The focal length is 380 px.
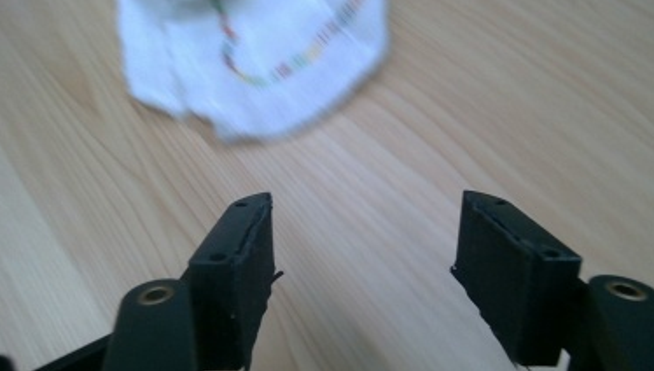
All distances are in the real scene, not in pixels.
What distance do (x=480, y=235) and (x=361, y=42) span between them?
0.17 meters

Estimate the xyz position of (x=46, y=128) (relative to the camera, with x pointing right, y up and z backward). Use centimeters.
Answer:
(-12.7, 2.6, -17.3)

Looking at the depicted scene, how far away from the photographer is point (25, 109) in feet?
0.58

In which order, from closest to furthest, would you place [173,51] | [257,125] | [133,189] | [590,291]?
[590,291], [133,189], [257,125], [173,51]

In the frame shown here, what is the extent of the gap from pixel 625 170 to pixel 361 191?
0.456 feet

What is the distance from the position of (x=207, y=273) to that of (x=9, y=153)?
15.3 cm

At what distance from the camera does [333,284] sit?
14.7 centimetres

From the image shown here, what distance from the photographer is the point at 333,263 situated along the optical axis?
151mm

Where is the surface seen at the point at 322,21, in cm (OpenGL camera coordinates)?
(-0.2, 9.6, -22.6)

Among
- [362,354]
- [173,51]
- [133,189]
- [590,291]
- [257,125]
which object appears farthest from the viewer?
[173,51]

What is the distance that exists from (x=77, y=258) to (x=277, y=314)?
0.258 ft

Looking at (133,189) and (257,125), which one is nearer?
(133,189)

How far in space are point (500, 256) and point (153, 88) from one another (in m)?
0.18

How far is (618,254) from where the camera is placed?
6.46 inches

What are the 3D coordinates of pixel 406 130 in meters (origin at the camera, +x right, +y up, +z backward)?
(0.040, 0.028, -0.191)

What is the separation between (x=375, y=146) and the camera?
0.18 metres

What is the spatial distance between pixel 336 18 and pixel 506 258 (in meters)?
0.19

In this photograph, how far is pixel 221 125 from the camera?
0.18m

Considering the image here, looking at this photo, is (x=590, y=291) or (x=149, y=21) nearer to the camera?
(x=590, y=291)

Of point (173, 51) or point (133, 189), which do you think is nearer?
point (133, 189)

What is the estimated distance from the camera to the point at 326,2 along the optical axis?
22.5cm

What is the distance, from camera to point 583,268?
15.9cm

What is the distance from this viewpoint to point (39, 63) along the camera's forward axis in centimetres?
19.3
